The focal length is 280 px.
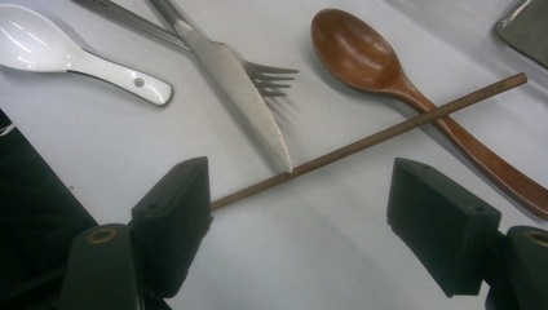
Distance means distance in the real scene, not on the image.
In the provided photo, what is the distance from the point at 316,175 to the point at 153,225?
0.396ft

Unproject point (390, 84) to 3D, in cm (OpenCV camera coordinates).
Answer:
(7.3, -4.4, 17.3)

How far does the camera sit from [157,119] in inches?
7.27

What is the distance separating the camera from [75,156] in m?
0.180

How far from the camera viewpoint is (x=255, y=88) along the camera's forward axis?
6.73 inches

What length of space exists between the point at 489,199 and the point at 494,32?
0.115 meters

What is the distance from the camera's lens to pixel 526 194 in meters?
0.159

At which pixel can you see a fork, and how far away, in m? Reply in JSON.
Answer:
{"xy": [269, 78], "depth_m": 0.189}

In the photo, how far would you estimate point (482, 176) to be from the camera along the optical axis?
0.169m

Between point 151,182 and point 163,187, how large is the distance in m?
0.107

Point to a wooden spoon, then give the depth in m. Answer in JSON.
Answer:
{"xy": [361, 54], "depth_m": 0.175}

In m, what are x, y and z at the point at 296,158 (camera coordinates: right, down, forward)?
(0.014, 0.002, 0.176)

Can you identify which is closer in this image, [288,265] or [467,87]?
[288,265]

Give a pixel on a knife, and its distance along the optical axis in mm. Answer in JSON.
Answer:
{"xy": [226, 71], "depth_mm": 177}

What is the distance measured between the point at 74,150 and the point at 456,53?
10.32 inches

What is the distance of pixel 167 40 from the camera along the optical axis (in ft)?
0.643

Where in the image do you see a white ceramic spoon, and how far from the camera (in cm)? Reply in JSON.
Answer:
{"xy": [58, 52], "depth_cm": 18.7}

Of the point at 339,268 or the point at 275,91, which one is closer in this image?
the point at 339,268

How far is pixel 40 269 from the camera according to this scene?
0.210m

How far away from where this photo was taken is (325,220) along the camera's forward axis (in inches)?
6.57
